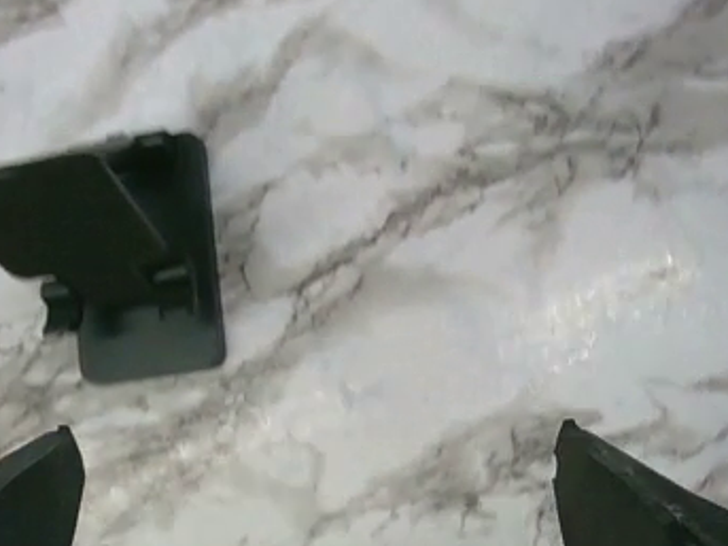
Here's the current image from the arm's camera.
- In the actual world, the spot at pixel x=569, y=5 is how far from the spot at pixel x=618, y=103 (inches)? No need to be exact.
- 2 inches
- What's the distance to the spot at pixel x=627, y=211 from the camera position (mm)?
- 370 millimeters
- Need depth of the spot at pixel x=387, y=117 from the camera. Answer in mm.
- 395 millimeters
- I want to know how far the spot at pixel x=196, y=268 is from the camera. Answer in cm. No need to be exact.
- 39 centimeters
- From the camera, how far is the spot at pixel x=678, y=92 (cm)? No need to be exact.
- 38 centimeters
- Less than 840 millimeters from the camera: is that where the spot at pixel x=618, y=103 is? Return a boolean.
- true
